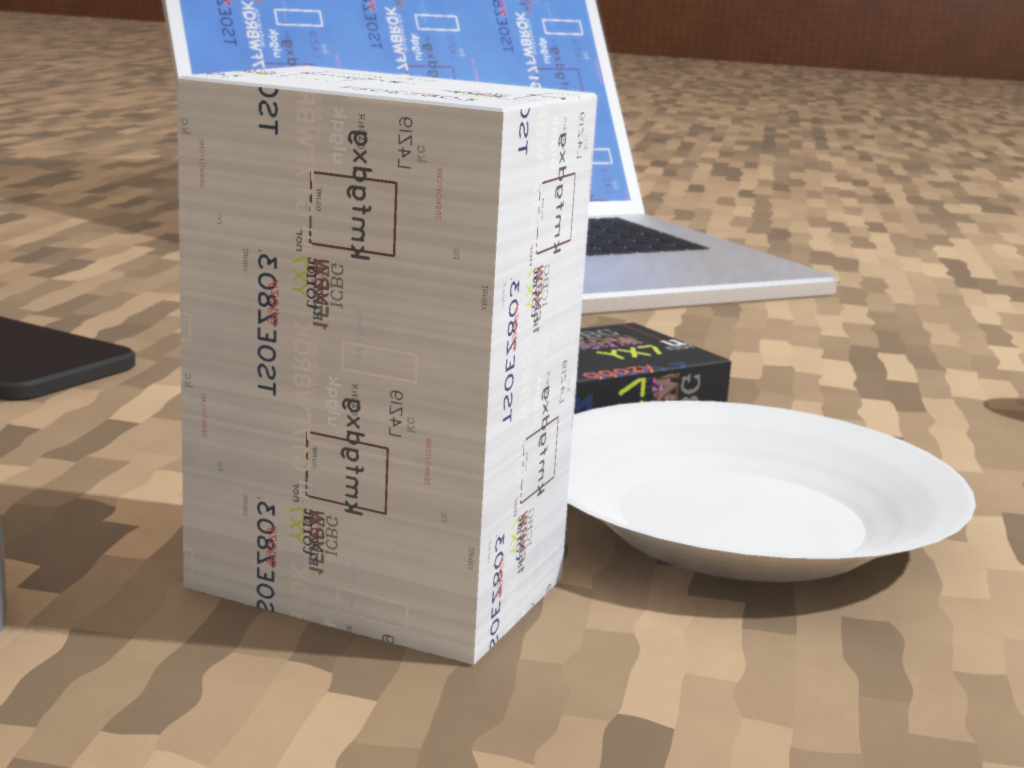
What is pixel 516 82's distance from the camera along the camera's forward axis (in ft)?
3.29

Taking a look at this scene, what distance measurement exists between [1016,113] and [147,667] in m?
2.11

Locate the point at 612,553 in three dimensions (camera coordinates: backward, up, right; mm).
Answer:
(-453, -55, 33)

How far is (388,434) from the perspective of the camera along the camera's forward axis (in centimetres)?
36.7

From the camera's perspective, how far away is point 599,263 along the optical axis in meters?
0.84

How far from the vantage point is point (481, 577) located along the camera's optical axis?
369 mm

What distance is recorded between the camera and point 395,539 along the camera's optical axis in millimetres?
375

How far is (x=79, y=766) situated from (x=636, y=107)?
1.71 metres

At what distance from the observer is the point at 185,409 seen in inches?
15.47

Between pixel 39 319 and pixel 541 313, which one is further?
pixel 39 319

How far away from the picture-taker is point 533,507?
1.301 feet

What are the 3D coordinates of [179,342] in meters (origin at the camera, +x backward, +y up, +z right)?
(-0.664, 0.020, -0.159)

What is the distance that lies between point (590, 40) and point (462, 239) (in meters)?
0.74

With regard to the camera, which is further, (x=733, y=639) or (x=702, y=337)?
(x=702, y=337)

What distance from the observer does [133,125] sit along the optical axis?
4.716 ft

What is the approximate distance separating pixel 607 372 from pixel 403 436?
20.2 cm

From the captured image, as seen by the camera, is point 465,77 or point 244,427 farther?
point 465,77
